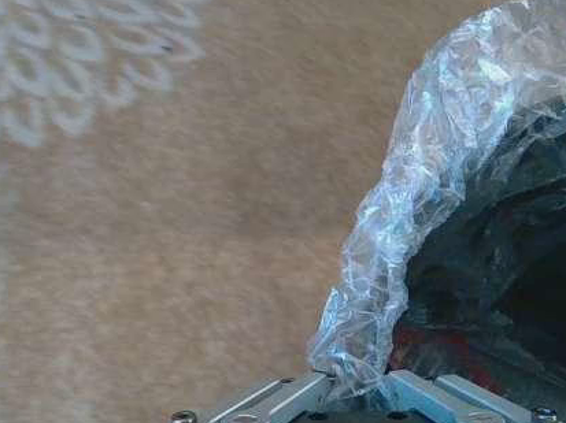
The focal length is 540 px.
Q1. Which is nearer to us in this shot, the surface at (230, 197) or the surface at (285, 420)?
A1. surface at (285, 420)

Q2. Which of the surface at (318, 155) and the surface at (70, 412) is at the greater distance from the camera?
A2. surface at (318, 155)

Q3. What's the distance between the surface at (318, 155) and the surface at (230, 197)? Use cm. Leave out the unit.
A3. 11

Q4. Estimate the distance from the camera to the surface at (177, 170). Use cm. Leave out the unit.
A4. 52

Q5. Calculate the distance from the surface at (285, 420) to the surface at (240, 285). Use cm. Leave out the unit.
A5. 33

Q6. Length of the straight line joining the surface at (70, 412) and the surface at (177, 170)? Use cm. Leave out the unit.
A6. 23

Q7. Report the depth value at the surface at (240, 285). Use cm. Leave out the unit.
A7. 48

